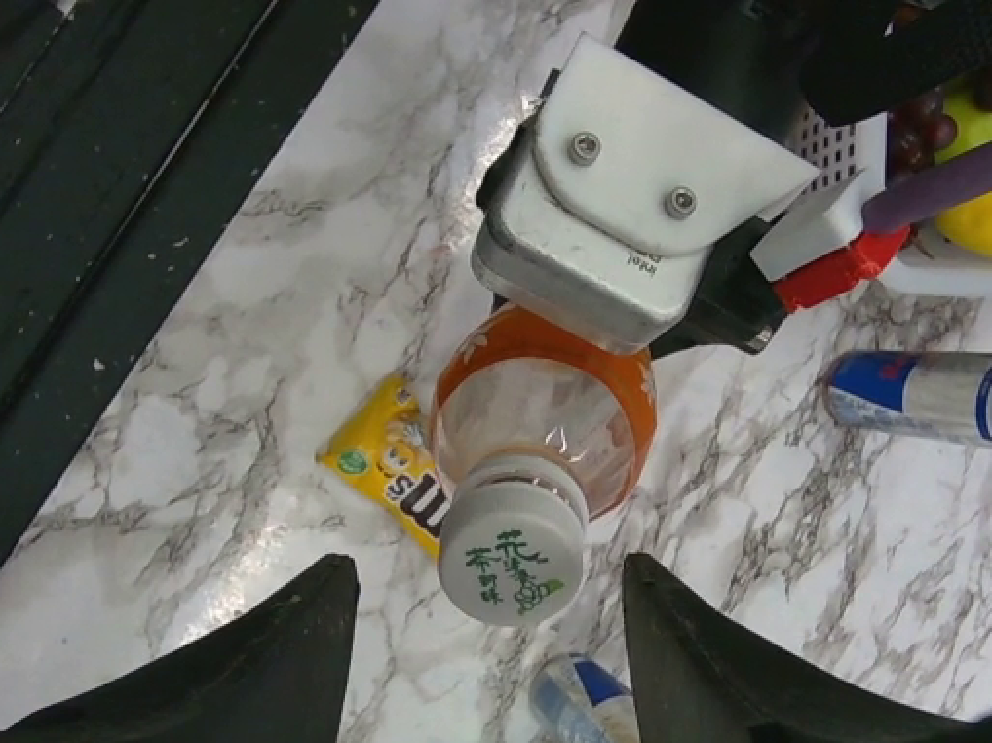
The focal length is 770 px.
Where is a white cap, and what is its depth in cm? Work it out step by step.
Position in the image: (515, 527)
Endpoints: (509, 625), (515, 455)
Size in pixels = sqrt((515 - 509)^2 + (625 - 455)^2) = 170 px
True size: about 3.6 cm
Distance from the camera = focal length * true size / size in pixels = 770 * 3.6 / 170 = 16.3 cm
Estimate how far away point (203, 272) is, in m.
0.369
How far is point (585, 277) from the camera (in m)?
0.139
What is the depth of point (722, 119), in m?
0.142
